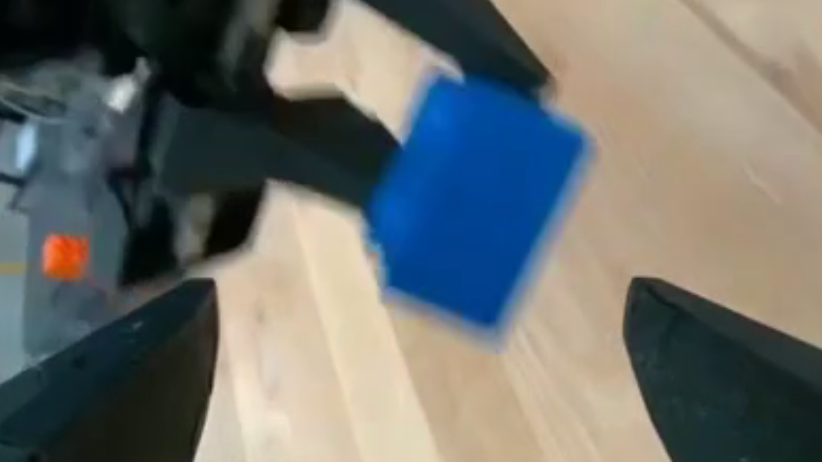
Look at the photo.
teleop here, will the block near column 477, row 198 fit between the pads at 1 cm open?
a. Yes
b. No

b

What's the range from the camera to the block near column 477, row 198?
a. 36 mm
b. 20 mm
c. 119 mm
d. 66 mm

c

